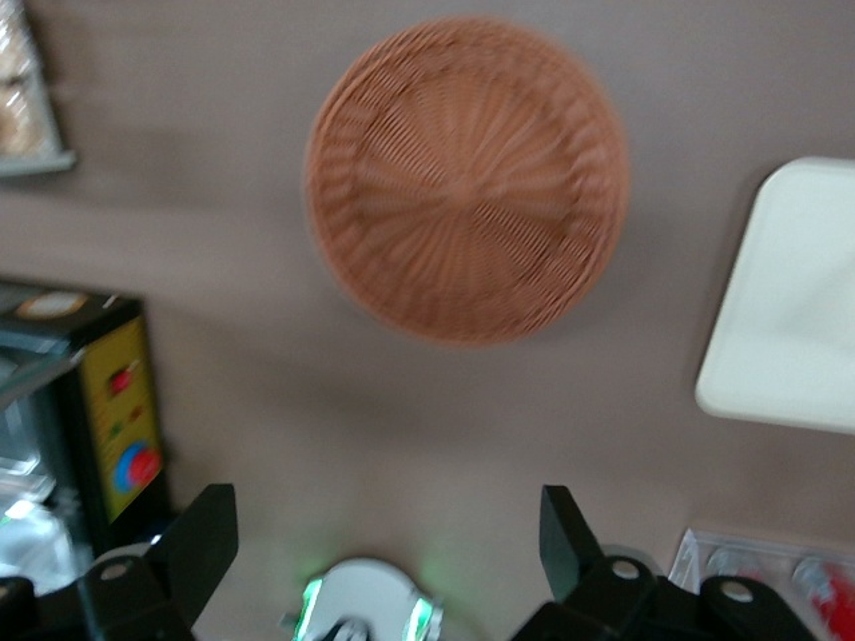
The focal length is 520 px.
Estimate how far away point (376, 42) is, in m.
0.480
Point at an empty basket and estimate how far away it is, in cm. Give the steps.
Location: (468, 180)
Edge pixels: (313, 132), (620, 228)
Span in the image = sqrt((620 - 313)^2 + (228 - 132)^2) = 322 px
Real span: about 29.1 cm
Distance = focal length * real span / span in the image = 520 * 29.1 / 322 = 47.0 cm
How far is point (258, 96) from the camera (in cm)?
51.4
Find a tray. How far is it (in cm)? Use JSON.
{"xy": [802, 307], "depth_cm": 51.5}
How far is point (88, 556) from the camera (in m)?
0.628
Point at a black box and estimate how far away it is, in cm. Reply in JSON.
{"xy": [114, 415], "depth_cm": 59.3}
